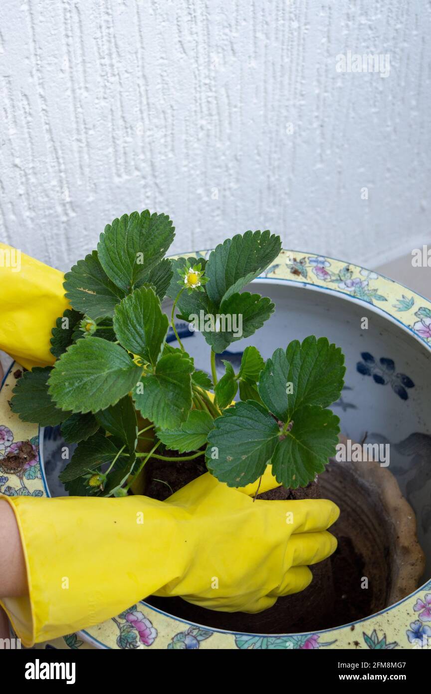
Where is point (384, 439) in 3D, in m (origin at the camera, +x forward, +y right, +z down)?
(0.81, 0.21, 0.12)

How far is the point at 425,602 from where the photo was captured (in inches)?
19.7

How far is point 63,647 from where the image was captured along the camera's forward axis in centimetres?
51

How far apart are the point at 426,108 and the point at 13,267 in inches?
34.9

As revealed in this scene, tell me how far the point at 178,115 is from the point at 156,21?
13 cm

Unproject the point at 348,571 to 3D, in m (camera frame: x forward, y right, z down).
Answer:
(0.77, 0.16, 0.27)

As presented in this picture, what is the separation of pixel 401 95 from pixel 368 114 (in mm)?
75

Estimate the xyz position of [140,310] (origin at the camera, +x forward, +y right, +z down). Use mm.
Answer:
(477, -56, -27)

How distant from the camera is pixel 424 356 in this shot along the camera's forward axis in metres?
0.70

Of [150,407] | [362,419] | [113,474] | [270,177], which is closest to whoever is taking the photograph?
[150,407]

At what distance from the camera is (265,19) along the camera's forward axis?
2.86ft

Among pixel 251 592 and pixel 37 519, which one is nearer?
pixel 37 519

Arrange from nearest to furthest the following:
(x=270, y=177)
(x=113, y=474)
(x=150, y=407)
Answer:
(x=150, y=407), (x=113, y=474), (x=270, y=177)

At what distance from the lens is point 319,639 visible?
483 millimetres

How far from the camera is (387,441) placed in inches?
31.9

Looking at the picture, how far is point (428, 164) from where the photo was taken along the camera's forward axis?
1273 millimetres

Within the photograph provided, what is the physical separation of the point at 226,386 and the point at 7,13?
0.45 metres

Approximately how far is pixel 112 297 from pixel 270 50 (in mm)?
536

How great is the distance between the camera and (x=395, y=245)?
1387 mm

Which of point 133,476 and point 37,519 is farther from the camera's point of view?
point 133,476

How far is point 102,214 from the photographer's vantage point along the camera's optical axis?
90cm
